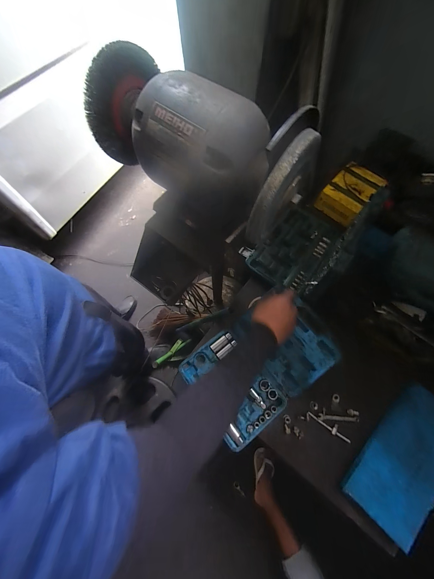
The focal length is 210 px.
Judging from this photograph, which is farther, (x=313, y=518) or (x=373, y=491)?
(x=313, y=518)

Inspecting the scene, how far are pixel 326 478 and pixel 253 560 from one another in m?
0.976

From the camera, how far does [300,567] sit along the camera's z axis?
2.933 ft

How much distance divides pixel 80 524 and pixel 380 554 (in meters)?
1.763

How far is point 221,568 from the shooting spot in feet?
3.338

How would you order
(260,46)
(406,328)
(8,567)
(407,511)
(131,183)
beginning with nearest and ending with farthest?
1. (8,567)
2. (407,511)
3. (406,328)
4. (260,46)
5. (131,183)

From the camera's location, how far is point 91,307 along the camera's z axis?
50.4 cm

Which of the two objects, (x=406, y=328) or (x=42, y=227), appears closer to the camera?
(x=406, y=328)

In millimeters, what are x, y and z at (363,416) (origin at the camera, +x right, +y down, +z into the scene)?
(369, 320, 540)

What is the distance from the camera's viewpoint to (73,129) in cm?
109.8

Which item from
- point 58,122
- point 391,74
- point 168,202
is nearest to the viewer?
point 168,202

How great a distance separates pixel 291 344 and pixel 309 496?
4.703 ft

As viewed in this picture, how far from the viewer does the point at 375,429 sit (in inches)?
20.74

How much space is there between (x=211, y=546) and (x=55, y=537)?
1.457 m

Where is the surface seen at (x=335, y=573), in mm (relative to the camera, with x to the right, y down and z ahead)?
(595, 1424, 1072)

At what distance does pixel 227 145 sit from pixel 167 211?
0.681 ft

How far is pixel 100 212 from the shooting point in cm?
171.7

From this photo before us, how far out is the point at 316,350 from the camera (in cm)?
55.5

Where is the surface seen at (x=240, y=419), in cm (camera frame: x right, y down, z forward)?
(5.9, 32.3, 53.2)

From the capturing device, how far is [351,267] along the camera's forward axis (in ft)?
2.018

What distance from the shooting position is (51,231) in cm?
121.5

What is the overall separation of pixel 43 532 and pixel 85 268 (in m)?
1.651

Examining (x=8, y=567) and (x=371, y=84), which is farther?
(x=371, y=84)
